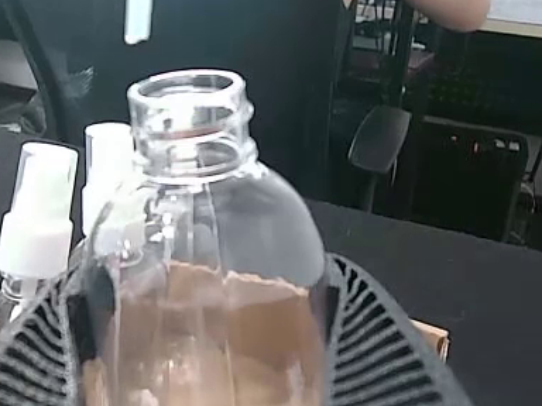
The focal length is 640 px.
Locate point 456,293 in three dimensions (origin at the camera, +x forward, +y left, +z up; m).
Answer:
(0.410, -0.115, -0.056)

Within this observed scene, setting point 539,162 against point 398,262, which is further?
point 539,162

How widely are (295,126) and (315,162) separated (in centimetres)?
5.3

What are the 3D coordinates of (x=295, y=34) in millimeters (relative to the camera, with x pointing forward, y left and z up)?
(725, -28, 193)

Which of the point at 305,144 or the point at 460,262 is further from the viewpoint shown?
the point at 305,144

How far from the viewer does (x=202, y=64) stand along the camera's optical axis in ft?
2.47

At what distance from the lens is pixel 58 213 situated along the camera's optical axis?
20.6cm

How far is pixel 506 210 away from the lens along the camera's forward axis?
165.7cm

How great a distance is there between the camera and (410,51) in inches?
46.92

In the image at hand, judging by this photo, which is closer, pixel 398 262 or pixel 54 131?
pixel 398 262

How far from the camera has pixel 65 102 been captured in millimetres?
848

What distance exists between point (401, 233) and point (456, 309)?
91 mm

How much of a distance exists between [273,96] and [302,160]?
0.09m

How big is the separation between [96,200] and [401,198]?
4.083 ft

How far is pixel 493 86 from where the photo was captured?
1644 millimetres

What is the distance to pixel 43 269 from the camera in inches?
8.24

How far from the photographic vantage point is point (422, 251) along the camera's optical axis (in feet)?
1.48
